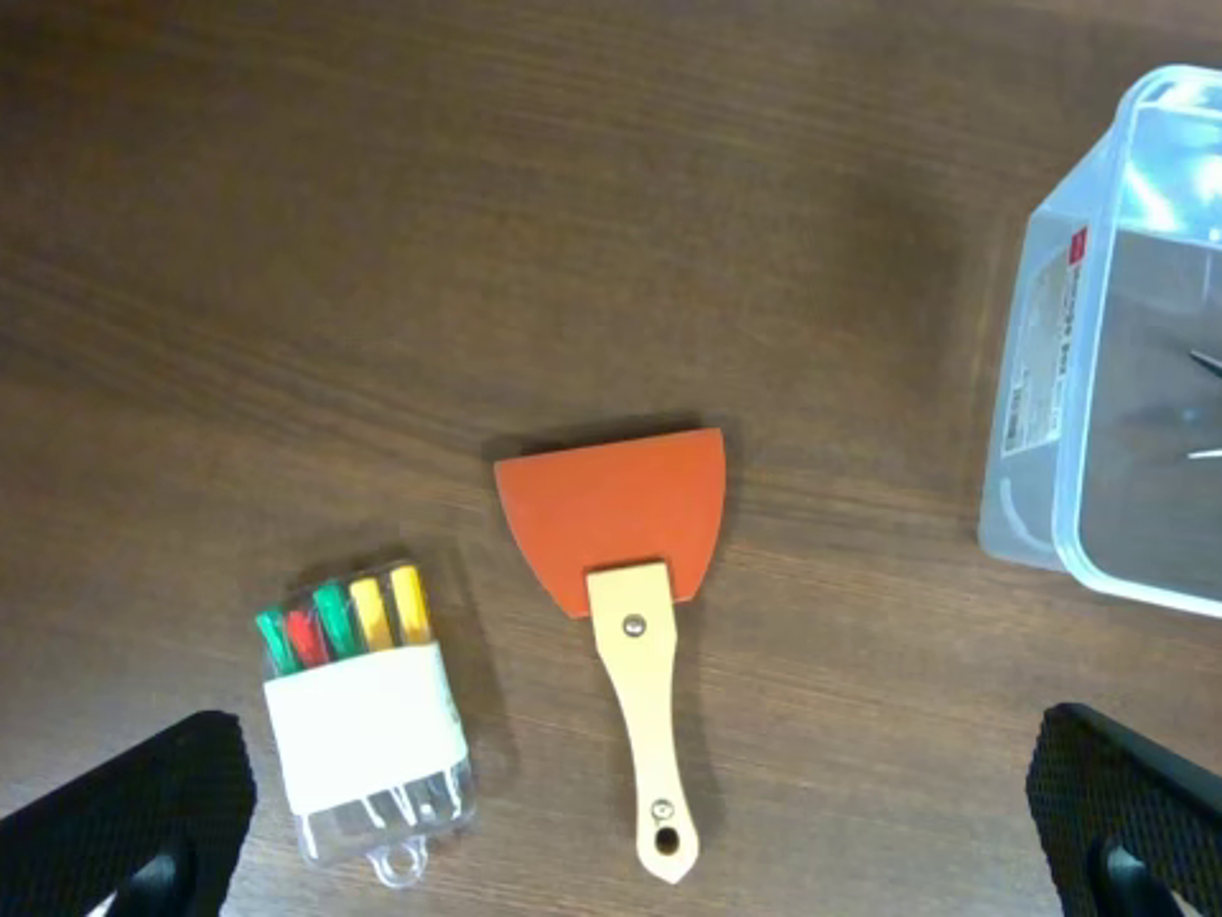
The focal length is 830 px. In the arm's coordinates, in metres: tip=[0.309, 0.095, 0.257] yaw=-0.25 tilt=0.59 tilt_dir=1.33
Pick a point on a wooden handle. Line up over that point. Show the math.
Wooden handle: at (630, 594)
Where the gripper would land: (648, 623)
Error right in the image ≈ -0.008 m
Error up in the image ≈ 0.011 m
Image right, in the arm's axes = (cos(yaw), sin(yaw)) = (cos(-0.25), sin(-0.25)) = (0.969, -0.247)
Image up, in the arm's axes = (-sin(yaw), cos(yaw)) = (0.247, 0.969)
Move = error right × image right + error up × image up = -0.008 × (0.969, -0.247) + 0.011 × (0.247, 0.969) = (-0.005, 0.013) m
Target = tip + move = (0.309, 0.095) + (-0.005, 0.013) = (0.304, 0.108) m
Distance to move = √((-0.005)² + 0.013²) = 0.014 m
Lined up already (within 0.02 m)? 0.014 < 0.02, so yes
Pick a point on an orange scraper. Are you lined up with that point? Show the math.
Orange scraper: at (612, 508)
Where the gripper would land: (648, 623)
Error right in the image ≈ -0.015 m
Error up in the image ≈ 0.048 m
Image right, in the arm's axes = (cos(yaw), sin(yaw)) = (cos(-0.25), sin(-0.25)) = (0.969, -0.247)
Image up, in the arm's axes = (-sin(yaw), cos(yaw)) = (0.247, 0.969)
Move = error right × image right + error up × image up = -0.015 × (0.969, -0.247) + 0.048 × (0.247, 0.969) = (-0.003, 0.050) m
Target = tip + move = (0.309, 0.095) + (-0.003, 0.050) = (0.306, 0.145) m
Distance to move = √((-0.003)² + 0.050²) = 0.050 m
Lined up (within 0.02 m)? 0.050 ≥ 0.02, so no
